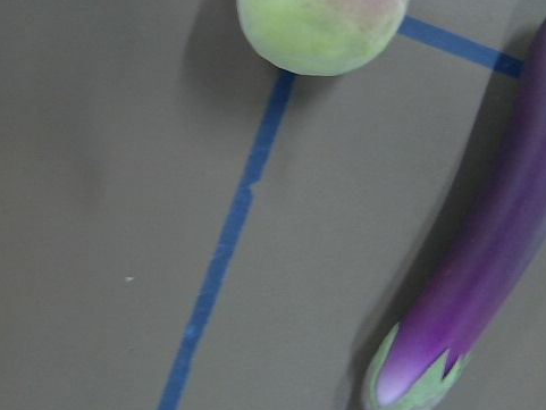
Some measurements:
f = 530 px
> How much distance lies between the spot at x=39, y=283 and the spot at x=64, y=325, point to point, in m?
I get 0.026 m.
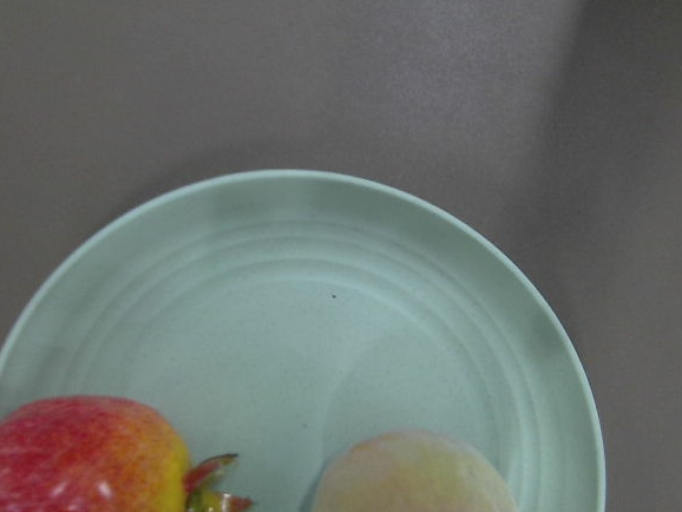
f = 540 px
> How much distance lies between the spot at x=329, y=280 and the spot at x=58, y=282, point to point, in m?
I get 0.100 m.
